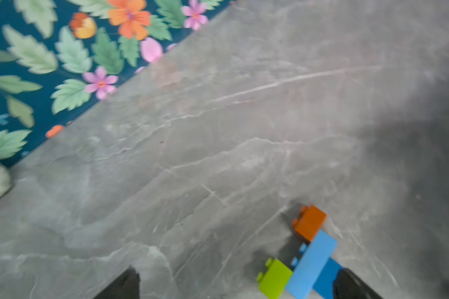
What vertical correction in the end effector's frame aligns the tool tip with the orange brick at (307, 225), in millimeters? Down: 57 mm
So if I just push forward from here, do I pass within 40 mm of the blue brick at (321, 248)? No
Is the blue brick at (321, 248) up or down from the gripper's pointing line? Down
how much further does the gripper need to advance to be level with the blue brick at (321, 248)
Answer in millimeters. Approximately 78 mm
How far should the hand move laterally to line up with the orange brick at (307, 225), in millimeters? Right: 68 mm
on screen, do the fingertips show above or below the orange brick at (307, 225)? Below
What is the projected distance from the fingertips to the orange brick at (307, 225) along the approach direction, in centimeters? Approximately 9.6 cm
